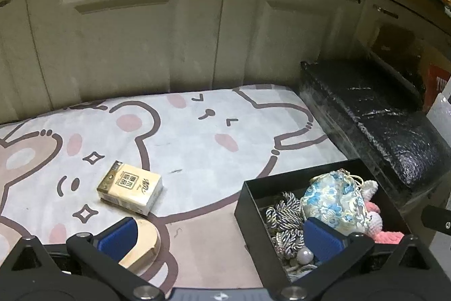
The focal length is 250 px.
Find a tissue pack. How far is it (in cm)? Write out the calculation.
Location: (129, 188)
Edge pixels: (122, 208), (137, 167)
Size in pixels = √((137 − 122)² + (208 − 167)²) = 44 px
True size ≈ 5.8 cm
Distance = focal length × true size ÷ size in pixels = 250 × 5.8 ÷ 44 = 33.0 cm
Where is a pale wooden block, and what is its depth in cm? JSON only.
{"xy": [143, 243], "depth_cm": 26.4}
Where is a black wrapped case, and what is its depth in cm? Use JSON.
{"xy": [379, 116], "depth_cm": 40.6}
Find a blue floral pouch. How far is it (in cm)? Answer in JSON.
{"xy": [333, 204], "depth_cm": 26.9}
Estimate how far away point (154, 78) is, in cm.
47.6
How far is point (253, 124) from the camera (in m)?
0.463
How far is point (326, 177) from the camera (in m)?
0.294
